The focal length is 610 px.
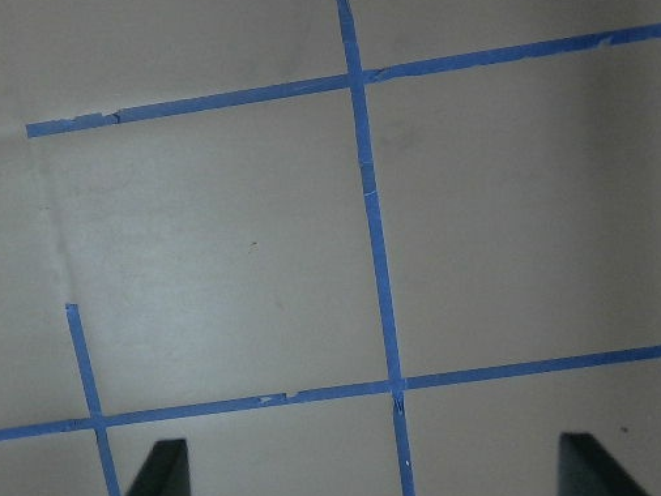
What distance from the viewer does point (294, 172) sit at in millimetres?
455

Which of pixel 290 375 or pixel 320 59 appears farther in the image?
pixel 290 375

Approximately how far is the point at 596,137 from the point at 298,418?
1.034 feet

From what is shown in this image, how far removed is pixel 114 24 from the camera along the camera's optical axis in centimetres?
43.5

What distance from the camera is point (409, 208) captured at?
45.9 cm

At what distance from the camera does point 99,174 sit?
1.503ft

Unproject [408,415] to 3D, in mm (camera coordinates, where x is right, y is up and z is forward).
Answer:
(62, -135, 494)

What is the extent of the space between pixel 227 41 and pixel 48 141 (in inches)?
6.13

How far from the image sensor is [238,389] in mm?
493

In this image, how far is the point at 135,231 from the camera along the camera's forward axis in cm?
46.7

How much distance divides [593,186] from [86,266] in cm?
39.1

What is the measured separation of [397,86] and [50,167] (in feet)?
0.88

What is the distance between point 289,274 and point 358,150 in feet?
0.36

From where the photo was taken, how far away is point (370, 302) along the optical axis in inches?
18.70

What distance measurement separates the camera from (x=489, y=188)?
454 millimetres

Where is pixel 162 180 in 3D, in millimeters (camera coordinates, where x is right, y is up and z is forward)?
(-127, 51, 458)

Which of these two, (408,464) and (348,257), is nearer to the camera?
(348,257)

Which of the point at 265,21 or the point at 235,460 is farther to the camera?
the point at 235,460

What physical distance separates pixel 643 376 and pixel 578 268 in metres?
0.10

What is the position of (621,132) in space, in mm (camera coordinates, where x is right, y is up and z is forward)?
(212, 84, 443)

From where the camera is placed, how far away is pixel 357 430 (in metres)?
0.50
